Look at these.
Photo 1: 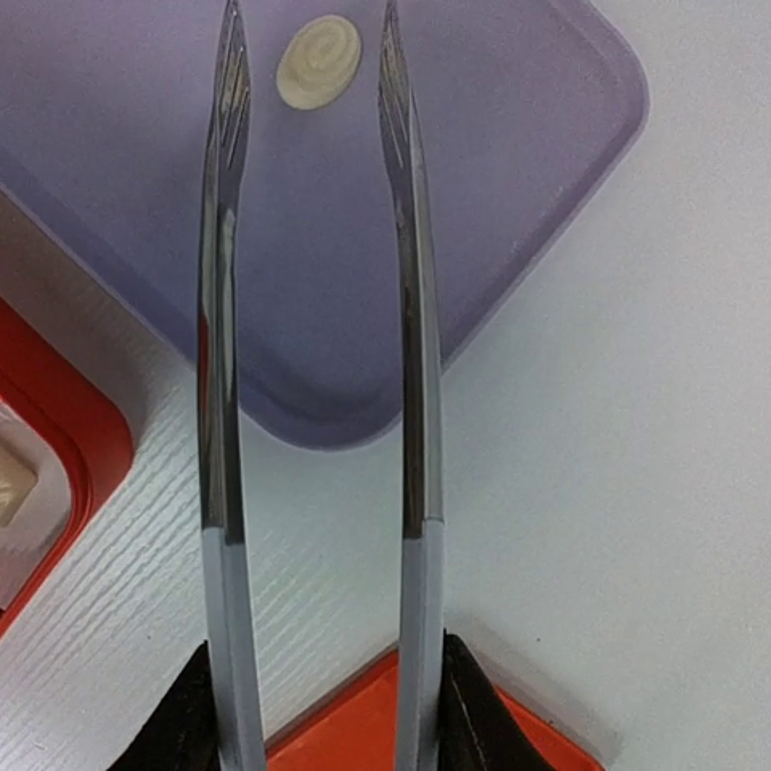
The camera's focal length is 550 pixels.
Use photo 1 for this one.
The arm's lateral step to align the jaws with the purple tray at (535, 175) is 83 mm right.
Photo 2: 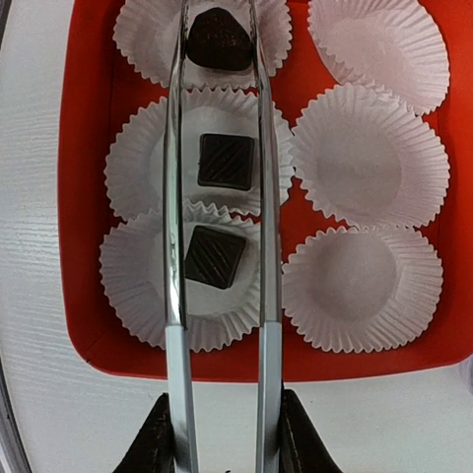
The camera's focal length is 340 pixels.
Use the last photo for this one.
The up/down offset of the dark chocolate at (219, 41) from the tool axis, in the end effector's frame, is 107 mm up.
